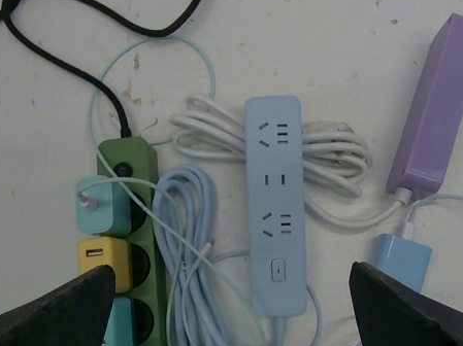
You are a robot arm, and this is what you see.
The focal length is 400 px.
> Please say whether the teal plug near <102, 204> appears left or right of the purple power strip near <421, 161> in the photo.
left
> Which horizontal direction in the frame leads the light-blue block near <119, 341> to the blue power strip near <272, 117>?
right
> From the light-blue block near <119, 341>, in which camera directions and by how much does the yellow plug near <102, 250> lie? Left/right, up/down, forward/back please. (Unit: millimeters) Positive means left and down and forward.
(13, -62, 4)
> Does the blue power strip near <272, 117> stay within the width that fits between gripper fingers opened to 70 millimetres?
yep
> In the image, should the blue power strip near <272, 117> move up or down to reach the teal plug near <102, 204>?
down
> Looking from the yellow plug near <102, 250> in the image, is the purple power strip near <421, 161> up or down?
up
